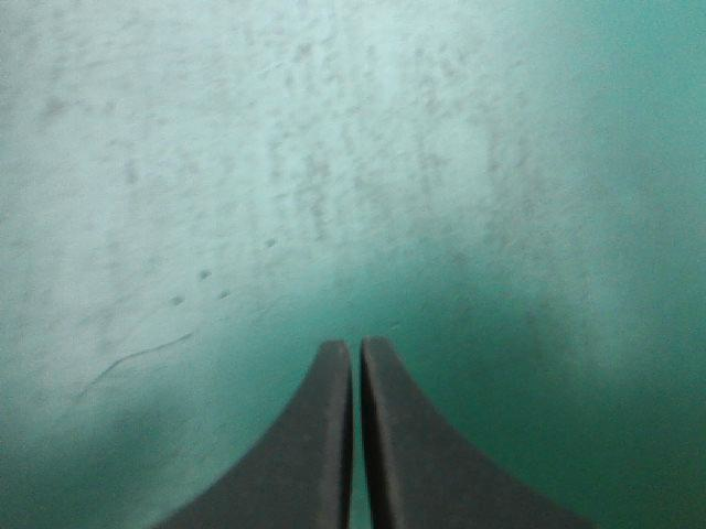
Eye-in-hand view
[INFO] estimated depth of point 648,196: 37.5 centimeters
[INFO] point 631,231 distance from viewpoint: 35.6 centimeters
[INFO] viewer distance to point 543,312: 29.5 centimeters
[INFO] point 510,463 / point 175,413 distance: 15.8 centimeters
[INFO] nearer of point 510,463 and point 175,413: Point 175,413
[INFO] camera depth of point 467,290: 27.0 centimeters
